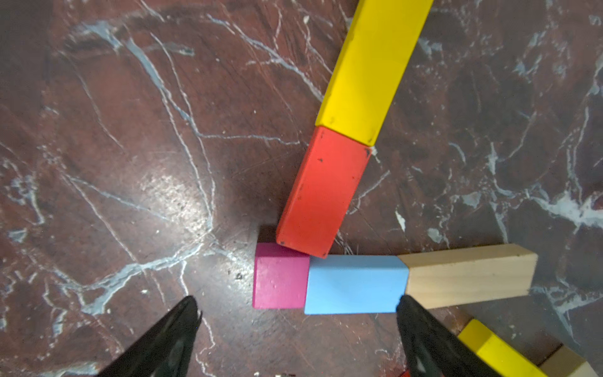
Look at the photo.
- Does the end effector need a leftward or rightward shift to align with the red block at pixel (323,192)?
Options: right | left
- right
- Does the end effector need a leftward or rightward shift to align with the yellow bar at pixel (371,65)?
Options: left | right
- right
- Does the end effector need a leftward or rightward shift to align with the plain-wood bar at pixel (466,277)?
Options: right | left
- right
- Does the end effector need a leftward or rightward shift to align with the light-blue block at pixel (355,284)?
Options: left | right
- right
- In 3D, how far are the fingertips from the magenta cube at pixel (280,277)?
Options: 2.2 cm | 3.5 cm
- 2.2 cm
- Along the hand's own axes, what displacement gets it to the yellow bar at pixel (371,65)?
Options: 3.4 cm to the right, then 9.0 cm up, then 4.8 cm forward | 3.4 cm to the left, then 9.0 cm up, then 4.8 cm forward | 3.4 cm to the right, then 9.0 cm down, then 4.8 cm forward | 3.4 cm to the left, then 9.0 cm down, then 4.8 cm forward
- 3.4 cm to the right, then 9.0 cm up, then 4.8 cm forward
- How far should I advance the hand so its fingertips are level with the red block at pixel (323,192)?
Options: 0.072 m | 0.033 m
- 0.033 m
